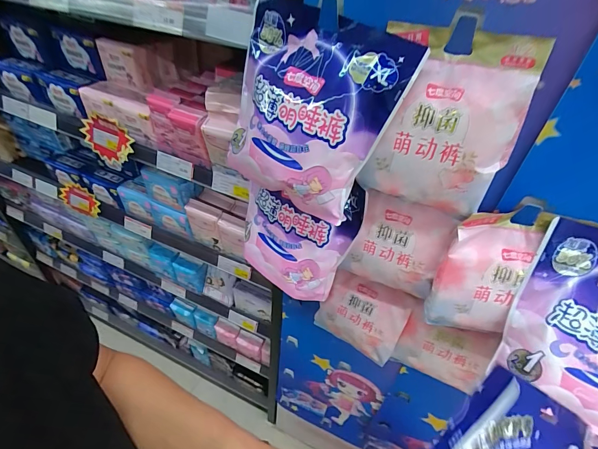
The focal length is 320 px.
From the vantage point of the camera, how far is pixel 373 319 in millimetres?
575

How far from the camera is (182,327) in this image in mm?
1205

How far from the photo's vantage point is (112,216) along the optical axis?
0.93 meters

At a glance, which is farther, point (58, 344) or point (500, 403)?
point (58, 344)

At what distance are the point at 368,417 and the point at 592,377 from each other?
0.66 metres

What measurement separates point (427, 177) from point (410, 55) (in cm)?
13.3

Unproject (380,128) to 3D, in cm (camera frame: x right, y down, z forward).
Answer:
(9.6, -11.2, 37.8)

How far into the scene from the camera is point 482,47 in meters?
0.32

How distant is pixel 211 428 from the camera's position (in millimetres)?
293

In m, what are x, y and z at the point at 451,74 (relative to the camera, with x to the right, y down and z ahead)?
(0.163, -0.160, 0.343)

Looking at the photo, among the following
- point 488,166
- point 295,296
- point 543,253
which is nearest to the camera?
point 488,166

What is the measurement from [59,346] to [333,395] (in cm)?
81.9

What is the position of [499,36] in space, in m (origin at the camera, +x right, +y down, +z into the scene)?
(0.193, -0.180, 0.309)

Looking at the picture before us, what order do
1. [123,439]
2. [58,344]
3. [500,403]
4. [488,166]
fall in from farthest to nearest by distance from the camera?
[488,166], [123,439], [58,344], [500,403]

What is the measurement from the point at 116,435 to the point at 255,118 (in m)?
0.38

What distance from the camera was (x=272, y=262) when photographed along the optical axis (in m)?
0.55

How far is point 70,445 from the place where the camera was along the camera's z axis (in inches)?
9.53

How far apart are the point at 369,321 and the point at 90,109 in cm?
73.2

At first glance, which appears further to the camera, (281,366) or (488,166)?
(281,366)

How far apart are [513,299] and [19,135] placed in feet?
4.43

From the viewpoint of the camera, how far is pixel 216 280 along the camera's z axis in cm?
95.7

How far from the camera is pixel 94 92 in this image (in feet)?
2.23

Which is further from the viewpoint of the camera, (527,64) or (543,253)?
(543,253)
